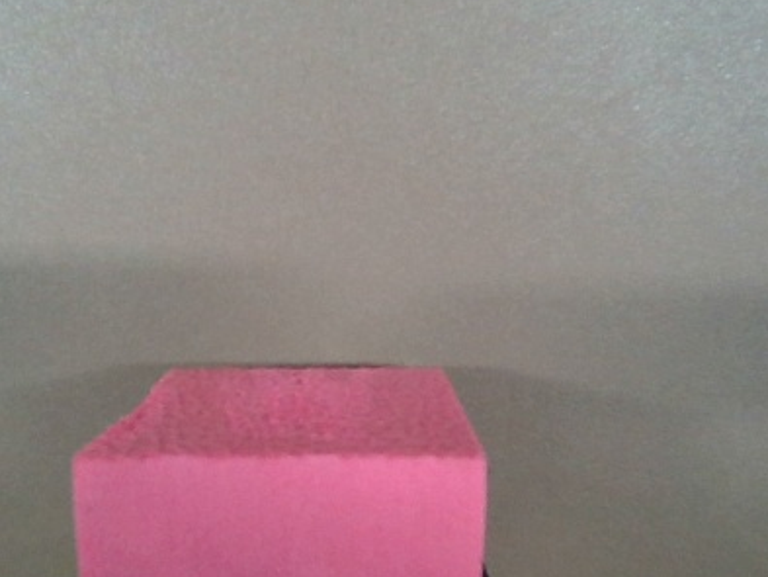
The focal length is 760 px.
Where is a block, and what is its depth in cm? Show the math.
Position in the image: (284, 521)
Edge pixels: (79, 562), (481, 562)
Size in pixels = 481 - 79 = 402 px
Actual size ≈ 5.9 cm
Depth = focal length * actual size / size in pixels = 760 * 5.9 / 402 = 11.2 cm
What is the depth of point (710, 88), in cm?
17.1
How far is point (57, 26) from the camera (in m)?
0.174
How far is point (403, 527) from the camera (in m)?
0.108
